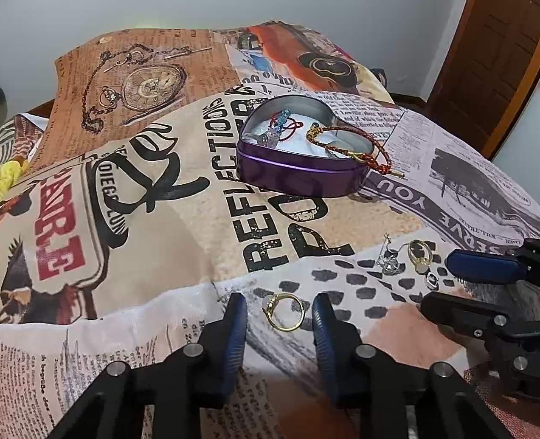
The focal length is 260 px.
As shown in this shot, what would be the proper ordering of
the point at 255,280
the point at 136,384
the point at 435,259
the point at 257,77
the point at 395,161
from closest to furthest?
the point at 136,384, the point at 255,280, the point at 435,259, the point at 395,161, the point at 257,77

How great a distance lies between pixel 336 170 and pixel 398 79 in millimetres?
2040

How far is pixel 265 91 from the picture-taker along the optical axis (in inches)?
13.87

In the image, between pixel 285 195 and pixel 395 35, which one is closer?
pixel 285 195

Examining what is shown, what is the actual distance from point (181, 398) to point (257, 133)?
171 millimetres

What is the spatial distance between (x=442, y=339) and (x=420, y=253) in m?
0.06

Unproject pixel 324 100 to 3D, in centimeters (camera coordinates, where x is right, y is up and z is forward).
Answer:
(6.3, 14.2, 28.2)

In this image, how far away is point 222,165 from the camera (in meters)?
0.20

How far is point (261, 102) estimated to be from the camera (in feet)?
0.81

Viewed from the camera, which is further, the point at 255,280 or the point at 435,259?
the point at 435,259

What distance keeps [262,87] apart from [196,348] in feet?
1.22

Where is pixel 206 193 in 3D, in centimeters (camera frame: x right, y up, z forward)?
(-4.0, 1.7, 16.3)

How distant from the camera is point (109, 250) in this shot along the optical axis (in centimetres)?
15.1

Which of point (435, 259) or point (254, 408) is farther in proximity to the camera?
point (435, 259)

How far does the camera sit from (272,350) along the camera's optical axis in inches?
3.95

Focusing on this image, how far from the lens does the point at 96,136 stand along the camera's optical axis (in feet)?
1.14

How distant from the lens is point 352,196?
18.7 cm

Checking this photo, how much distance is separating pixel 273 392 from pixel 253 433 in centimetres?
1.9

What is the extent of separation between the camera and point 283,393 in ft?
0.28

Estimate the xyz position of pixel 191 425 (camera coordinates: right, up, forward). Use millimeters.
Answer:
(-20, -50, 47)

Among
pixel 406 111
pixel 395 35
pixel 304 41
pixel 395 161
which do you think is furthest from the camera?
pixel 395 35

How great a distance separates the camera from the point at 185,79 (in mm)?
410
